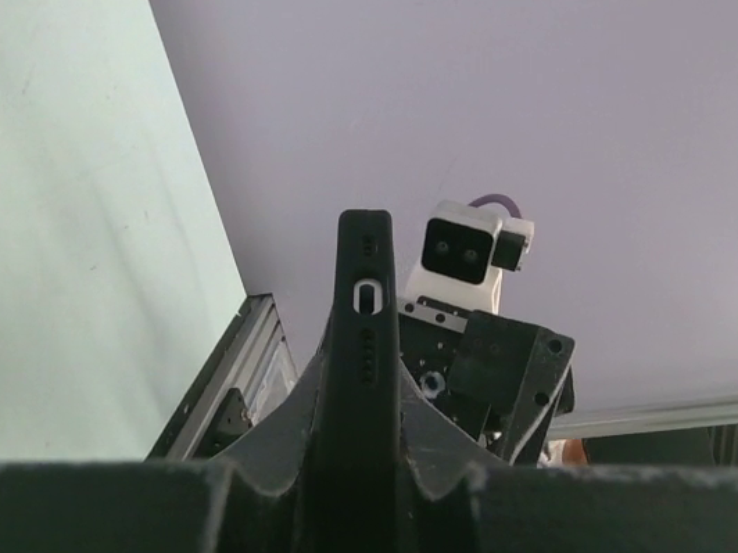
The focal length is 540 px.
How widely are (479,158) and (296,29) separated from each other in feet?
0.912

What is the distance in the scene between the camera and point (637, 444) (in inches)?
35.79

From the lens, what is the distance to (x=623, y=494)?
3.3cm

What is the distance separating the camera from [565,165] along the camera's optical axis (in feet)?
2.325

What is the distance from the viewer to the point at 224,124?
71.9 centimetres

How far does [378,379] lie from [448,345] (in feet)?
0.810

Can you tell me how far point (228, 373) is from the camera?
633mm

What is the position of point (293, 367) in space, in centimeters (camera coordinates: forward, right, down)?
(86.9, -12.2, 14.8)

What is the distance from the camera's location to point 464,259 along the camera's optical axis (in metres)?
0.342

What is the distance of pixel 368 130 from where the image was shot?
0.710 m

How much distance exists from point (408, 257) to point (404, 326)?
441 mm

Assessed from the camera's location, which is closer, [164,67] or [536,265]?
[164,67]

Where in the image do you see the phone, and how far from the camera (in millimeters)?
(366, 323), 105 millimeters

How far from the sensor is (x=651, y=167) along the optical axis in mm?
701

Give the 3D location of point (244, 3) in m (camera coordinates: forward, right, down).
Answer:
(0.658, -0.149, -0.327)

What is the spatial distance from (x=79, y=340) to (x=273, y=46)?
1.453ft

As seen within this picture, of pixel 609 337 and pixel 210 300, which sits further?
pixel 609 337

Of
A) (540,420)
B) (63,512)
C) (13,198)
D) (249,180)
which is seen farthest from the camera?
(249,180)
